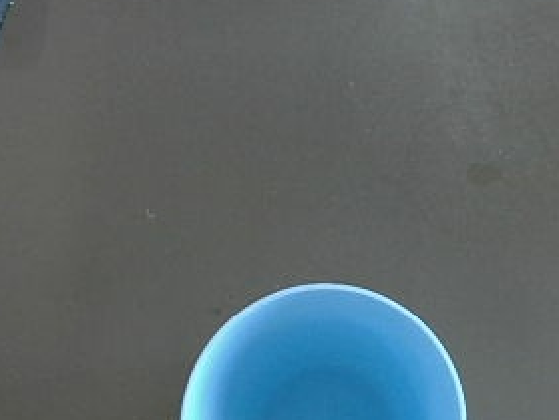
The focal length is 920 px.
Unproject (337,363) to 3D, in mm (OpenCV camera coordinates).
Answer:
(20, 54, 321)

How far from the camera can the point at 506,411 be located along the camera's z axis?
0.323 m

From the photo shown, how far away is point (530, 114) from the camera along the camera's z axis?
1.157ft

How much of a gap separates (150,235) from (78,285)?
32 mm

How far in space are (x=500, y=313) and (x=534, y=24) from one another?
117 mm

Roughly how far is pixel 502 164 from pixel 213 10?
12.8 centimetres

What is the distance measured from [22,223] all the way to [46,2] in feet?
0.296

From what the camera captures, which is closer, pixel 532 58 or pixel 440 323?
pixel 440 323

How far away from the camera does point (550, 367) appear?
12.82 inches

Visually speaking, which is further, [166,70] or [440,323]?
[166,70]

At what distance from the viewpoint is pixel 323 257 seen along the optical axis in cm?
34.2

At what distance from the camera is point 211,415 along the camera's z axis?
0.269 meters

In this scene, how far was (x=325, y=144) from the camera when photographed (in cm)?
35.4

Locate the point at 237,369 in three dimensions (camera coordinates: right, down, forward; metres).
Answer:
(-0.013, 0.049, 0.280)

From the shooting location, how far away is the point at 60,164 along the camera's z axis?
35.7 cm

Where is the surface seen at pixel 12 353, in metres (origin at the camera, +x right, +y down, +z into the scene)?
(-0.096, 0.052, 0.338)

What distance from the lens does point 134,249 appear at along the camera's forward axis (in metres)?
0.346

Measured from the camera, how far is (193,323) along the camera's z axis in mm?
338

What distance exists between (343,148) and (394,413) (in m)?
0.103

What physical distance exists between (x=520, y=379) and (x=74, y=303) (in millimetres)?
165
